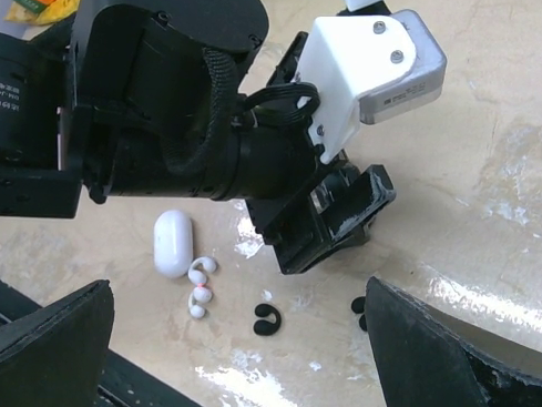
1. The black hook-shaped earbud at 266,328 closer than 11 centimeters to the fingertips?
no
